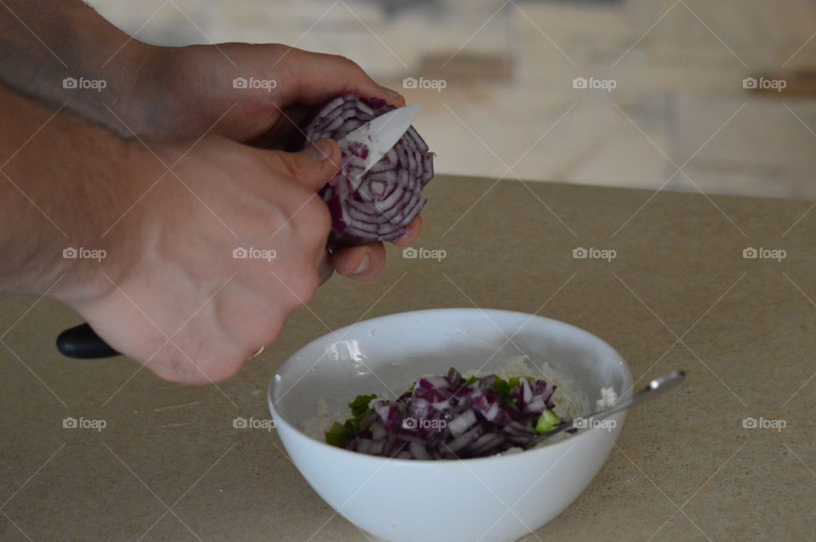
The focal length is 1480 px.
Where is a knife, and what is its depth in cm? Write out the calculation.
Pixel: (363, 134)
Opposite edges: (67, 356), (419, 106)
Apparent size = sqrt((419 - 67)^2 + (356 - 106)^2) = 432 px
True size ≈ 20.3 cm
Depth = focal length * true size / apparent size = 1480 * 20.3 / 432 = 69.5 cm
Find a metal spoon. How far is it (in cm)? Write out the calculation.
Pixel: (620, 406)
Opposite edges: (522, 447), (685, 374)
Apparent size = sqrt((685 - 522)^2 + (447 - 374)^2) = 179 px
True size ≈ 7.1 cm
Depth = focal length * true size / apparent size = 1480 * 7.1 / 179 = 58.7 cm
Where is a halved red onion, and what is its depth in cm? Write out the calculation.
Pixel: (378, 184)
Opposite edges: (348, 94), (388, 239)
Apparent size = sqrt((388 - 348)^2 + (239 - 94)^2) = 150 px
True size ≈ 7.3 cm
Depth = focal length * true size / apparent size = 1480 * 7.3 / 150 = 72.0 cm
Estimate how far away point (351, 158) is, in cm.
69.6
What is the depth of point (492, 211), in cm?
99.6
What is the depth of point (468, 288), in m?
0.870
